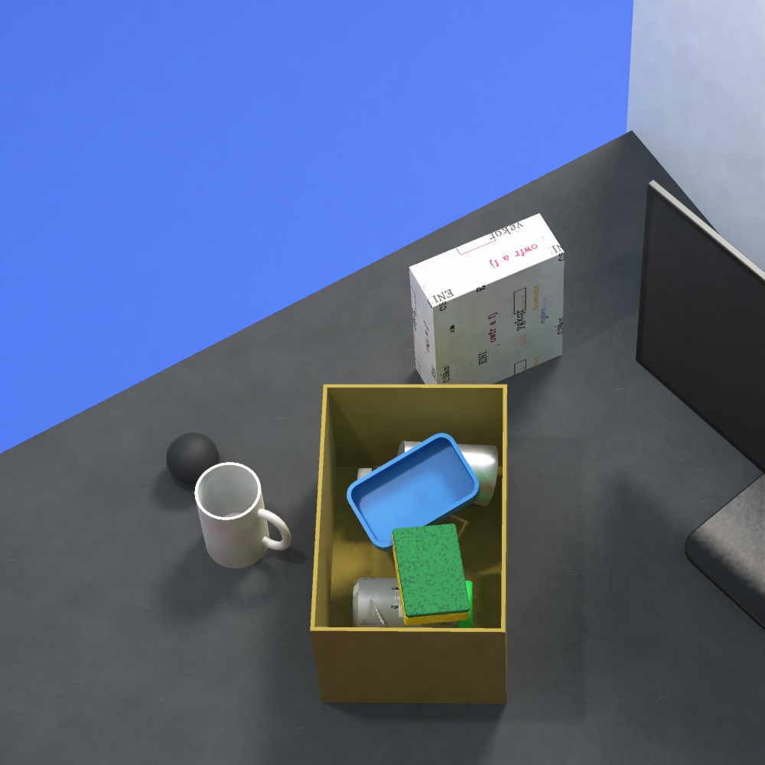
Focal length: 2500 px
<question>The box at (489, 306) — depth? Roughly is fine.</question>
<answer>2.8 meters</answer>
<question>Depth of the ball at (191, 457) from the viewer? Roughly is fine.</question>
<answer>2.8 meters</answer>
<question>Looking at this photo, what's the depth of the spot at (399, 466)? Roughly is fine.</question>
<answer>2.7 meters</answer>
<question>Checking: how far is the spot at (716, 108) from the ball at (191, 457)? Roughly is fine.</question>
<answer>0.7 meters</answer>
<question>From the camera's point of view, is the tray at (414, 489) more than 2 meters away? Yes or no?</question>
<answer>yes</answer>
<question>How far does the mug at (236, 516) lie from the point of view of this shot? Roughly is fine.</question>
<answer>2.7 meters</answer>
